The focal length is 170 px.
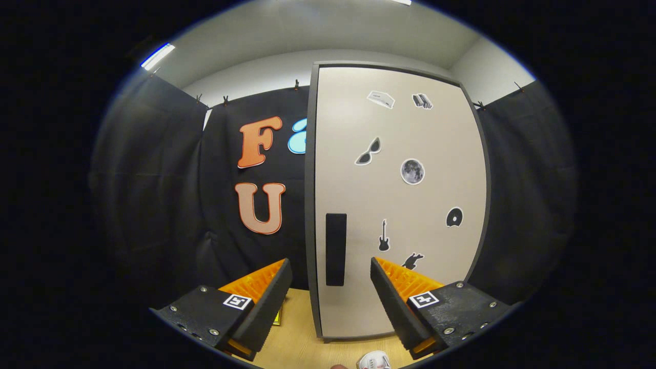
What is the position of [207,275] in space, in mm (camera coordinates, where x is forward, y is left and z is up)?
(632, 718, -557)

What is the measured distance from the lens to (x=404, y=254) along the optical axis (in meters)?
0.253

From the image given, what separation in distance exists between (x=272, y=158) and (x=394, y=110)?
68.6 centimetres

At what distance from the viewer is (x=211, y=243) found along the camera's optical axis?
73.7 centimetres

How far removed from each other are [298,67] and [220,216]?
141.3cm

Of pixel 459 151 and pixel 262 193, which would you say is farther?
pixel 262 193

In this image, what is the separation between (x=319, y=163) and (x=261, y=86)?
4.203 ft

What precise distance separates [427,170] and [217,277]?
3.699 ft

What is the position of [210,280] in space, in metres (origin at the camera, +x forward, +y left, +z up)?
(0.634, 0.707, -0.592)

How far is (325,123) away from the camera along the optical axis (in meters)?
0.261

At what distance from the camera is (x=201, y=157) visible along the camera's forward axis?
779 mm

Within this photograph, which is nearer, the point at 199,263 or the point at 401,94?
the point at 401,94

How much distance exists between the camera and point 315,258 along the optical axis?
0.876ft

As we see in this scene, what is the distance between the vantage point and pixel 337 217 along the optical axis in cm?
25.7

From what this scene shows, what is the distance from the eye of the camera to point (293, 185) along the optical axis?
776 mm

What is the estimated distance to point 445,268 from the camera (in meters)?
0.245

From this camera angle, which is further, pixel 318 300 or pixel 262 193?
pixel 262 193
